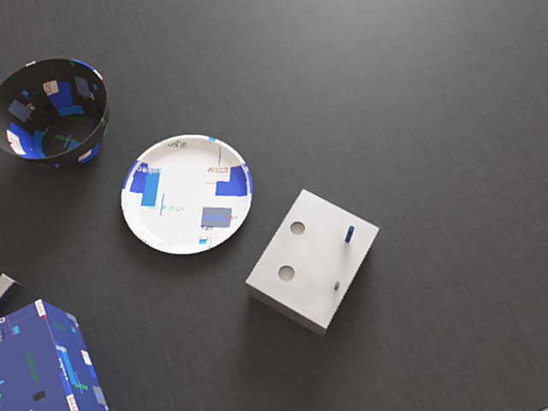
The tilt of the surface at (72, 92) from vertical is 26 degrees.
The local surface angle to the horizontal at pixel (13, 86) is 76 degrees.
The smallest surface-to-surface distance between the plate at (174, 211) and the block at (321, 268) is 5 centimetres.
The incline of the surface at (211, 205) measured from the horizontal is 0 degrees.
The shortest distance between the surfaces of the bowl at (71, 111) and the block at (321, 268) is 23 centimetres.
